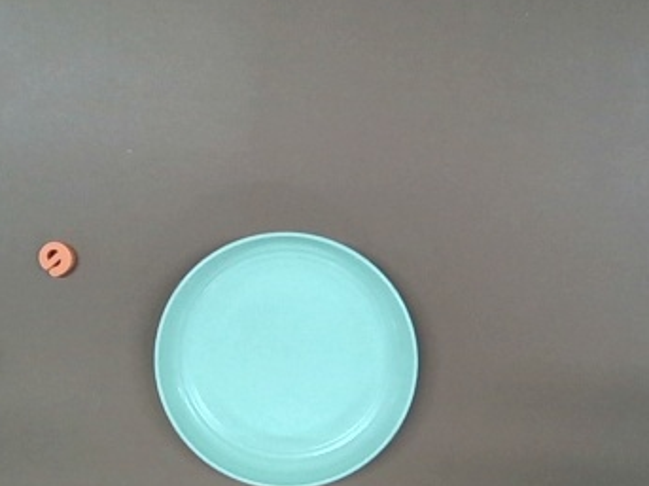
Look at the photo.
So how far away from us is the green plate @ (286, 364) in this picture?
0.566 m
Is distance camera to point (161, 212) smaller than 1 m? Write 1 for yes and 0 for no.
1
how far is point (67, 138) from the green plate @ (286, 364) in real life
0.241 m
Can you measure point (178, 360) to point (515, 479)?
0.281 m
